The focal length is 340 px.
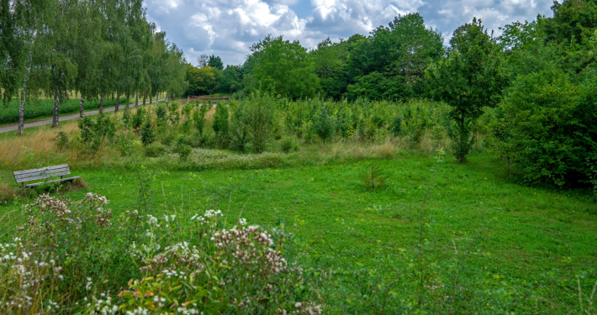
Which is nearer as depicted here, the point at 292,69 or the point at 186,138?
the point at 186,138

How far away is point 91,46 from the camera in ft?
62.5

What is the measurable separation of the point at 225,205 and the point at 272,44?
3637 cm

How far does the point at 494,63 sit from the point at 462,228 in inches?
274

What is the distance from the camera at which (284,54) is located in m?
40.6

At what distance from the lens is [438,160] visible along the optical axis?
11.8 feet

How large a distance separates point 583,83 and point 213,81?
184ft

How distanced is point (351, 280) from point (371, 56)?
138ft

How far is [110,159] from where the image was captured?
10.7 m

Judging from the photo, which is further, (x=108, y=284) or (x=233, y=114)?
(x=233, y=114)

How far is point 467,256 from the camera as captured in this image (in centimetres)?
341

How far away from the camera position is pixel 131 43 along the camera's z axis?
2442 centimetres

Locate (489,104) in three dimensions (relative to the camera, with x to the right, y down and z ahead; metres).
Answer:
(6.32, -1.75, 11.26)

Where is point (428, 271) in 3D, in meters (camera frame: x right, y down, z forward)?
(1.13, 0.99, 2.95)

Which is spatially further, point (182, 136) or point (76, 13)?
point (76, 13)

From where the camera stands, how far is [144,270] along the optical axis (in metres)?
2.47

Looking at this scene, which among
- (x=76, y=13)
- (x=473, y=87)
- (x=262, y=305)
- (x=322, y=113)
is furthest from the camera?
(x=76, y=13)

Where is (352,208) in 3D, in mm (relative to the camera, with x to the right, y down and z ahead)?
(1176, 1112, 7383)

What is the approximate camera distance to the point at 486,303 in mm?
2908

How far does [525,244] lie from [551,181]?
470cm

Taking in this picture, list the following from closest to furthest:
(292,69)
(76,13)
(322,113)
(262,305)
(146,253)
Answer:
(262,305), (146,253), (322,113), (76,13), (292,69)

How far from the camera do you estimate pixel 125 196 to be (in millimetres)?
7723

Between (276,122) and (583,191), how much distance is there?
1057 cm
